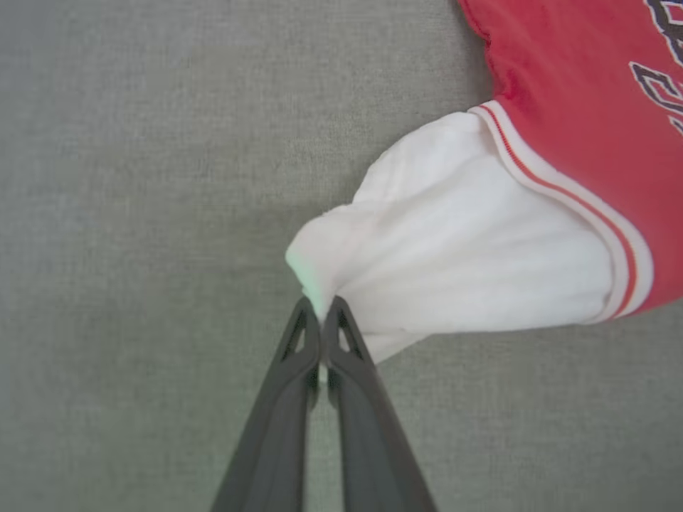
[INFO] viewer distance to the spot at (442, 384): 17.3 centimetres.
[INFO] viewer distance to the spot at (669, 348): 17.6 centimetres.
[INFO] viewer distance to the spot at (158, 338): 17.1 centimetres.
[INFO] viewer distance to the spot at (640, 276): 16.4 centimetres.
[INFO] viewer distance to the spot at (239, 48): 20.8 centimetres.
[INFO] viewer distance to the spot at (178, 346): 17.1 centimetres.
